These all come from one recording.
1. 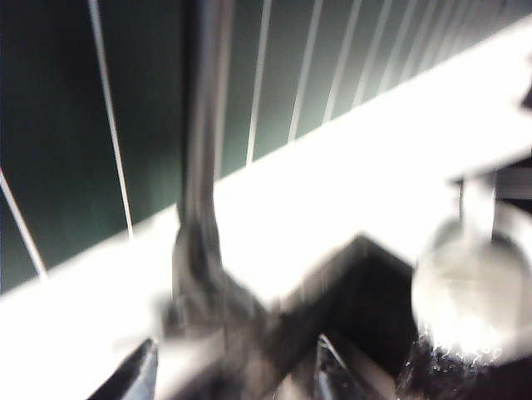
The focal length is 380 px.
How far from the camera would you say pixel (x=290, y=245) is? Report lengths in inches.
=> 17.5
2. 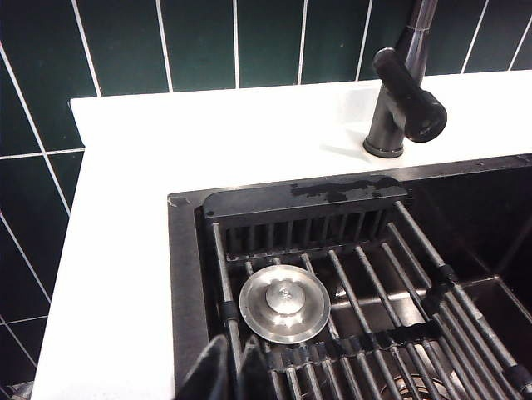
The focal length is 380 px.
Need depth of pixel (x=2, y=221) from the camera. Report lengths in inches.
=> 19.3
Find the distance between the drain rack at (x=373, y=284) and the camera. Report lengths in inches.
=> 15.5
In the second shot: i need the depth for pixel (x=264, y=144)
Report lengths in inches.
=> 18.5
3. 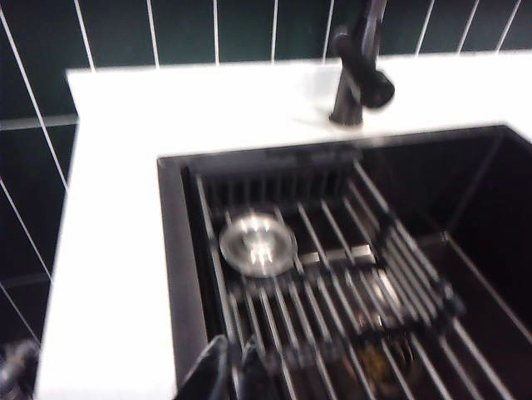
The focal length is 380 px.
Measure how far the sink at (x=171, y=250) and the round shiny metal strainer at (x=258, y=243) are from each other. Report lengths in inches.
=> 4.4
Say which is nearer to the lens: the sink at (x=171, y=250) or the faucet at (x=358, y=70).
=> sink
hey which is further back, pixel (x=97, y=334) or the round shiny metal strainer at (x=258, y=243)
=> round shiny metal strainer at (x=258, y=243)
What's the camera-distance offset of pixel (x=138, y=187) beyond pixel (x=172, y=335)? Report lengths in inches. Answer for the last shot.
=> 4.9
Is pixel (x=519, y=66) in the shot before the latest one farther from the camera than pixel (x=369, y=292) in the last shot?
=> Yes.
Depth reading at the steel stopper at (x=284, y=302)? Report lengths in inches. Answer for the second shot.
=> 13.8
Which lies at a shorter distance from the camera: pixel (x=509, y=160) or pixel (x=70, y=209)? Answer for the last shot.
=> pixel (x=70, y=209)
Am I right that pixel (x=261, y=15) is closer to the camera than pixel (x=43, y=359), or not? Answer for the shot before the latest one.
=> No.
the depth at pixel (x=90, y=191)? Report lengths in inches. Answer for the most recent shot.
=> 15.0
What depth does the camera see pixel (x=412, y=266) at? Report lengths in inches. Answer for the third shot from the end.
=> 17.3
